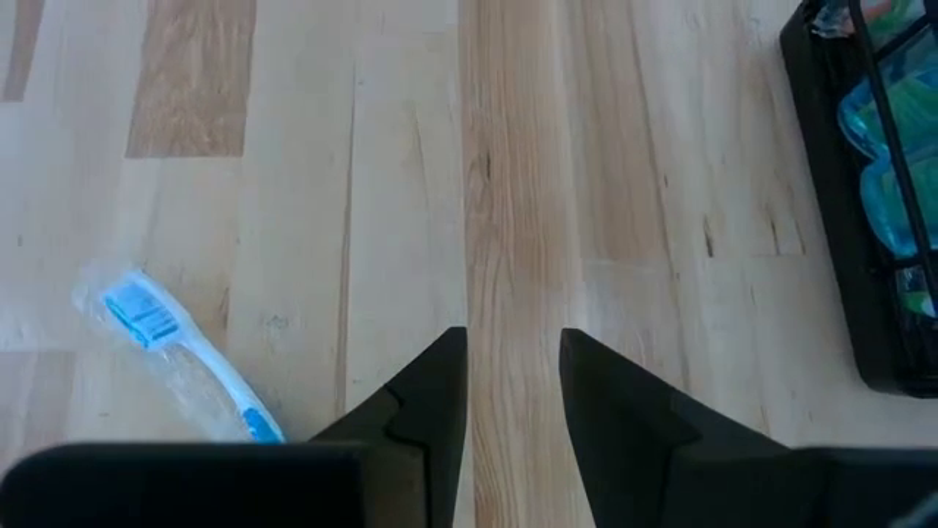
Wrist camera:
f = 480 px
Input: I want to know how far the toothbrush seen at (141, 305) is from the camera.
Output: about 158 mm
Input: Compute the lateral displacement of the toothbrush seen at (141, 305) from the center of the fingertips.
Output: left by 120 mm
